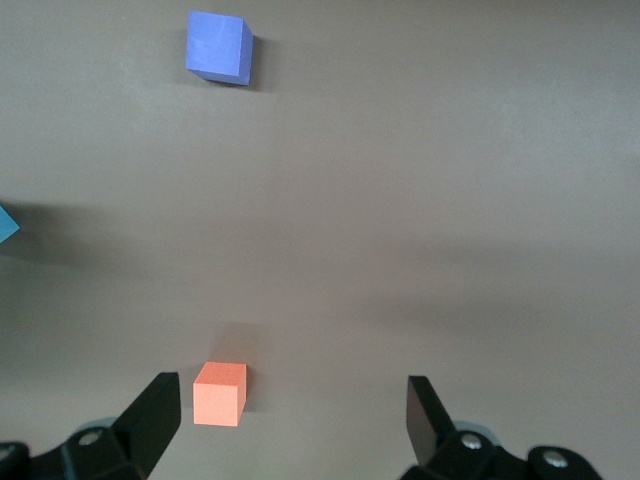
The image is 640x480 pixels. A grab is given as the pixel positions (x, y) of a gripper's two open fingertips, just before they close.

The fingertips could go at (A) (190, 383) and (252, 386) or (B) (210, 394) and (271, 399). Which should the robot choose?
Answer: A

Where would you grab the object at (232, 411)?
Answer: [[191, 383], [252, 393]]

